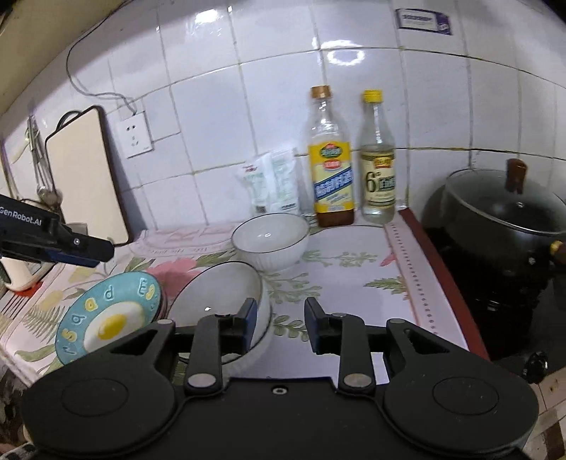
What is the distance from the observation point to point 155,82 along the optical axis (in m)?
0.428

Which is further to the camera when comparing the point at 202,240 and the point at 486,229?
the point at 202,240

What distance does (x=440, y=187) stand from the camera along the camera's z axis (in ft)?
1.567

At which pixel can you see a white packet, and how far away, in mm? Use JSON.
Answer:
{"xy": [272, 184], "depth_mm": 494}

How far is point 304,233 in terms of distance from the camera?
1.306ft

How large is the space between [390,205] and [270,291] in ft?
0.906

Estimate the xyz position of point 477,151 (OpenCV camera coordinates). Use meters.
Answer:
(0.425, -0.200, 0.416)

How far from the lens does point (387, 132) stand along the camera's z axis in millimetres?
401

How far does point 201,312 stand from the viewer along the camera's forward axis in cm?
27.8

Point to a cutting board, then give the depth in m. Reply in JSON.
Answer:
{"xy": [85, 173], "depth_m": 0.523}

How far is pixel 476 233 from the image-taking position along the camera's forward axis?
0.285 metres

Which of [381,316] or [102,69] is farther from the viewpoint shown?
[102,69]

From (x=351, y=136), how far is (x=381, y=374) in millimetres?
406

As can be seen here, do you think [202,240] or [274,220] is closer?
[274,220]

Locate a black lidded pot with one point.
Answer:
[506,216]

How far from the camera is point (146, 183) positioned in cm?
56.4

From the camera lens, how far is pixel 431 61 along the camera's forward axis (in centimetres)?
34.2

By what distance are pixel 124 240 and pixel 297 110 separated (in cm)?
50.8

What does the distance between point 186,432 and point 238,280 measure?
0.235 m

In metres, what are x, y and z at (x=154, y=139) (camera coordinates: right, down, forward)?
(-0.275, -0.235, 0.501)
